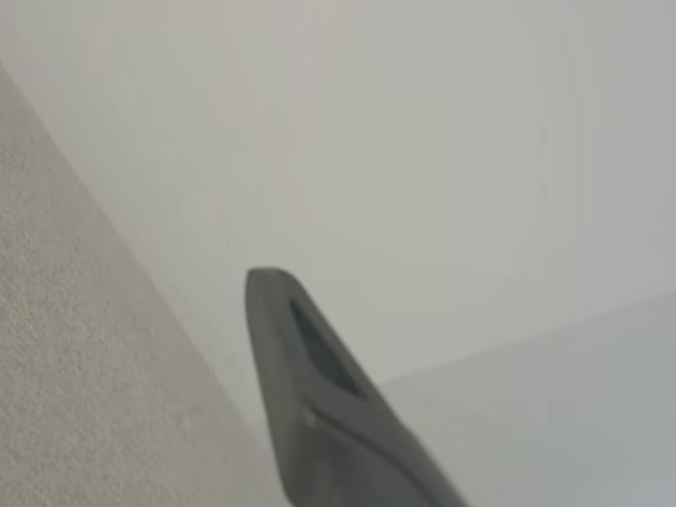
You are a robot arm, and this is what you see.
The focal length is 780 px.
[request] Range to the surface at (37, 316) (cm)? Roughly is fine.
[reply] 29 centimeters
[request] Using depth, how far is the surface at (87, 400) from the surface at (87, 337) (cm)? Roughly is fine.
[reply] 3 centimeters
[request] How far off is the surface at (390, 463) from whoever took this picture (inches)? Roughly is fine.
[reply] 3 inches
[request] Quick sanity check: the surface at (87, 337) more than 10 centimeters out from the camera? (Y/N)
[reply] Y
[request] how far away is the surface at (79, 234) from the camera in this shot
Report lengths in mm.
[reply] 361 millimeters
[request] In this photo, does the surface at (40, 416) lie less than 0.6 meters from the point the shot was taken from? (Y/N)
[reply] Y
